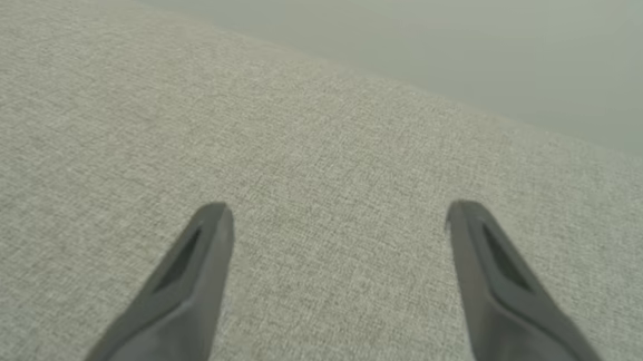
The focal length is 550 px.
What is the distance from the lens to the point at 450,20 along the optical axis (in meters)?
0.568

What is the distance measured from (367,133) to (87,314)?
5.83 inches

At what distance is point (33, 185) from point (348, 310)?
0.112 metres

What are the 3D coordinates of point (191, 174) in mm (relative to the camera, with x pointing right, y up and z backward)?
(-48, 2, -204)

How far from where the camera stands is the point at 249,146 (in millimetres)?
227

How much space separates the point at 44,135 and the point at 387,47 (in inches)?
18.10

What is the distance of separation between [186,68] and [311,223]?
127mm

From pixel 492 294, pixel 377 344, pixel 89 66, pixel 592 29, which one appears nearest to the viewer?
pixel 492 294

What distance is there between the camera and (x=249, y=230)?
0.185 m

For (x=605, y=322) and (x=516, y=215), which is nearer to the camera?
(x=605, y=322)

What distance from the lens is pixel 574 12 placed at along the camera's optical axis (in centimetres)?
51.7

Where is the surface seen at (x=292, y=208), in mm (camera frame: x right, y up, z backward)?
(-10, -10, -199)

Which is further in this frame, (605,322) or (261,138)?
(261,138)

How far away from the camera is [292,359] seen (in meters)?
0.149

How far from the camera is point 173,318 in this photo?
0.256 ft

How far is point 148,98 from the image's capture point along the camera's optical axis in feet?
0.798

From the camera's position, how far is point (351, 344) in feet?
0.510

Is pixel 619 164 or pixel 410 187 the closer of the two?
pixel 410 187

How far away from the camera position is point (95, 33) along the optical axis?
0.973 feet

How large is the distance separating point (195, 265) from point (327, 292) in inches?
3.42

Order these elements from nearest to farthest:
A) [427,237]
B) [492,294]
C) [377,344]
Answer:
1. [492,294]
2. [377,344]
3. [427,237]

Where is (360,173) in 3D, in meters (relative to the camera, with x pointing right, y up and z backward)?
(0.016, 0.003, -0.226)

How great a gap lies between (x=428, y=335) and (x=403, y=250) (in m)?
0.036
